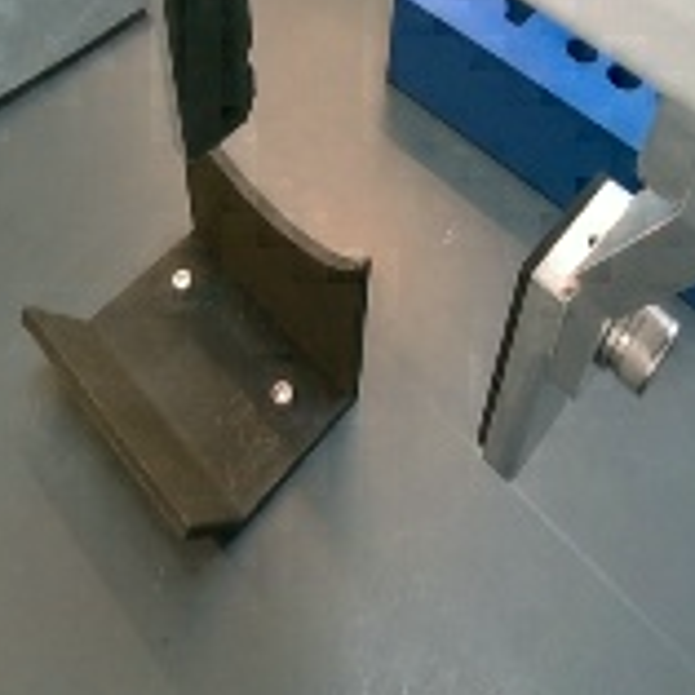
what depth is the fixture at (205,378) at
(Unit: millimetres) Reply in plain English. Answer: I'd say 336 millimeters.
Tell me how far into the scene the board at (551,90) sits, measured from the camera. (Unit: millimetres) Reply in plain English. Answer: Somewhere near 385 millimeters.
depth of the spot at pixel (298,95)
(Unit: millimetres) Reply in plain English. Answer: Somewhere near 452 millimeters.
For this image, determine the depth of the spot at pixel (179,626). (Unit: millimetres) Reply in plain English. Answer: Its depth is about 285 millimeters.
